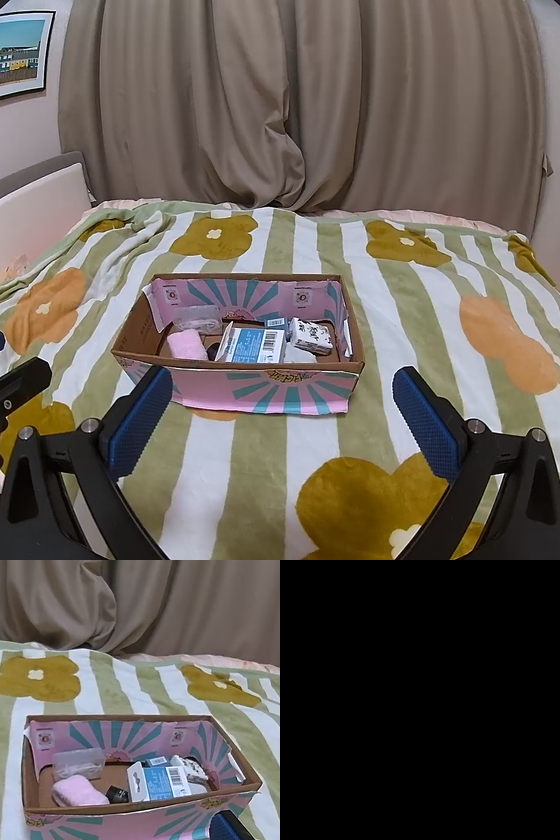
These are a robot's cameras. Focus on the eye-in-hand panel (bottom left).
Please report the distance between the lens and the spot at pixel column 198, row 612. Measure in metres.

~1.103 m.

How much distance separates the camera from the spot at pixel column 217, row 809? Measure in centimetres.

~33.9 cm.

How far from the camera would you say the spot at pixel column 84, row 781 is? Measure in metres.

~0.372 m.

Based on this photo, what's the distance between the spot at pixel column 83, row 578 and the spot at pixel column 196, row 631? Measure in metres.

~0.530 m.

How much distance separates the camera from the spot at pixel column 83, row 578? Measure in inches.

~34.0 in.

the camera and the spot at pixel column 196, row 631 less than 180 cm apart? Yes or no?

Yes.

